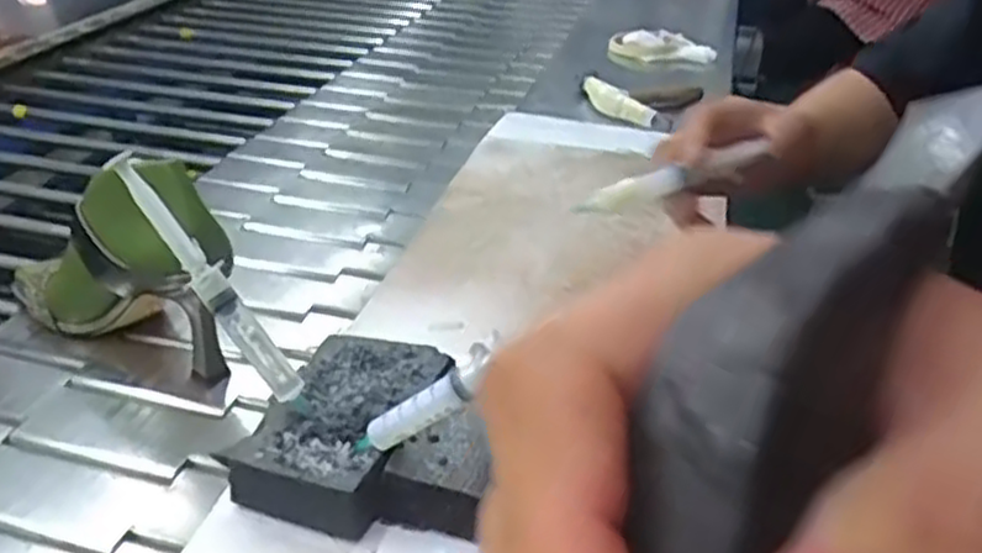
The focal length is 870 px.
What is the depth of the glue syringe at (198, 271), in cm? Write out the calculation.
Edge pixels: (120, 159), (301, 411)
Actual span ~ 16.5 cm
Span in the image = sqrt((301 - 120)**2 + (411 - 159)**2) = 310 px
Distance = focal length * actual span / span in the image = 870 * 16.5 / 310 = 46.3 cm
